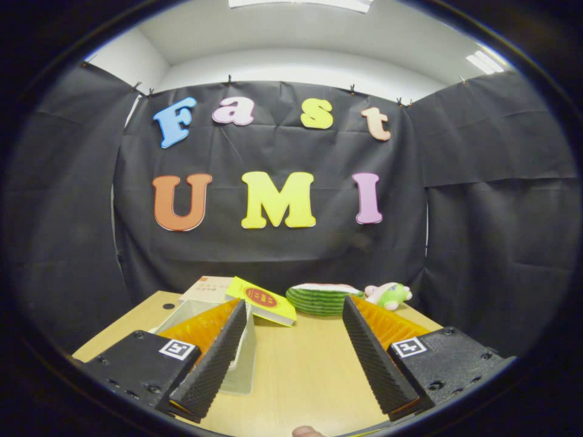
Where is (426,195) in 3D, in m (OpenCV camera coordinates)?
(0.841, -0.174, 1.039)

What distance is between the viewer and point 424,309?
3.078 ft

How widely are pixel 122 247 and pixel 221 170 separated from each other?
761 mm

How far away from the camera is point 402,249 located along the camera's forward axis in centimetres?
100.8

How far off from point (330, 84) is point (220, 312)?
5.121ft

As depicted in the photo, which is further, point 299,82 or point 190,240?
point 299,82

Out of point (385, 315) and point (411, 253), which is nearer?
point (385, 315)

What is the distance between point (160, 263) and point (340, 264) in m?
0.94

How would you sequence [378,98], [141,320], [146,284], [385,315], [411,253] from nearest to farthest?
[385,315] < [141,320] < [146,284] < [411,253] < [378,98]

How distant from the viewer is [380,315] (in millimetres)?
104

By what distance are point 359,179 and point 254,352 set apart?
99.6 centimetres

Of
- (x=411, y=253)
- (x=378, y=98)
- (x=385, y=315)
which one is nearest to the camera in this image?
(x=385, y=315)

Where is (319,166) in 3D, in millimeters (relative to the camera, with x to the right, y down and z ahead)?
(144, -313, 1007)

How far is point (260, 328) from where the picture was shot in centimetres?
57.1

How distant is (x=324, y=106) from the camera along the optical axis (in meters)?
1.05

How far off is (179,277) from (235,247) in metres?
0.36

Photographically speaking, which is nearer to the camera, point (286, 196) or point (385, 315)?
point (385, 315)

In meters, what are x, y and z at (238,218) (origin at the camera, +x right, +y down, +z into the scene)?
(-0.254, 0.000, 0.930)

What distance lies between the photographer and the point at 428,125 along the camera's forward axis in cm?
96.0

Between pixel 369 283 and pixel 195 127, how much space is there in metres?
1.40

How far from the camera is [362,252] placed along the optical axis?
99.0cm

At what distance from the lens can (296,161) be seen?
0.99 m

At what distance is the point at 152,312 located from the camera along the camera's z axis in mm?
566
